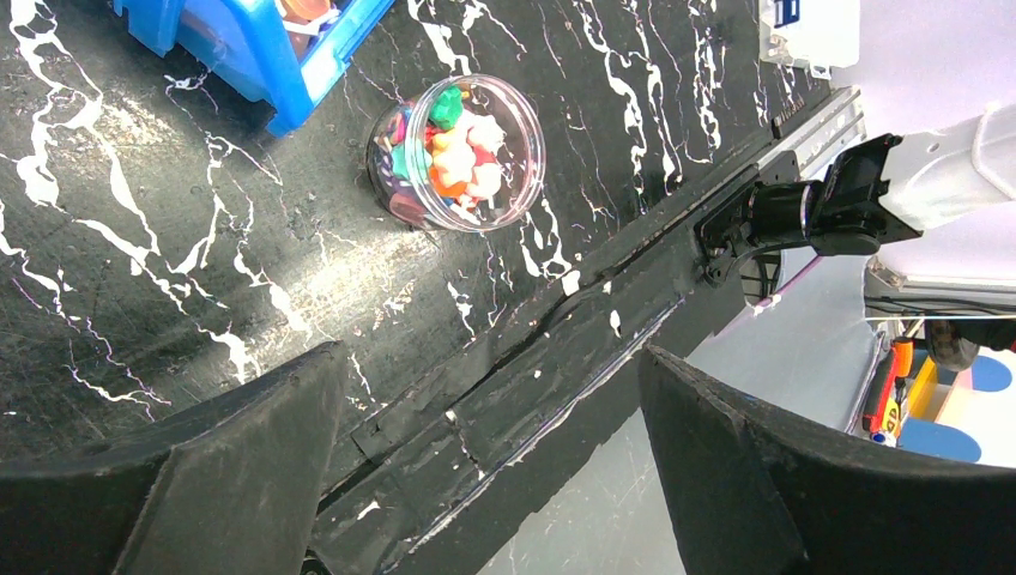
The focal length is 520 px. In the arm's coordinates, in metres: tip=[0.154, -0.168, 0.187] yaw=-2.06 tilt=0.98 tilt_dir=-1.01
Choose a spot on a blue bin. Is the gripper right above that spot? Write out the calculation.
Blue bin: pixel (297, 83)
Spot straight below the gripper: (308, 306)
Gap right in the picture ≈ -0.025 m
Gap up in the picture ≈ 0.098 m
Picture right, in the arm's axes = (cos(yaw), sin(yaw)) = (cos(-2.06), sin(-2.06)) = (-0.470, -0.883)
Picture up, in the arm's axes = (-sin(yaw), cos(yaw)) = (0.883, -0.470)
Move = gap right × picture right + gap up × picture up = -0.025 × (-0.470, -0.883) + 0.098 × (0.883, -0.470) = (0.098, -0.024) m
Goal = tip + move = (0.154, -0.168) + (0.098, -0.024) = (0.252, -0.192) m
Distance to move = √(0.098² + (-0.024)²) = 0.101 m
Lined up (within 0.02 m)? 0.101 ≥ 0.02, so no
